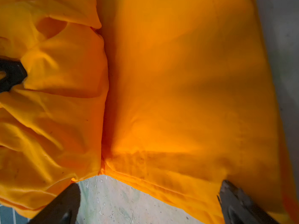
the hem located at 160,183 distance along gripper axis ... 0.030 m
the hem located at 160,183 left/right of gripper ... right
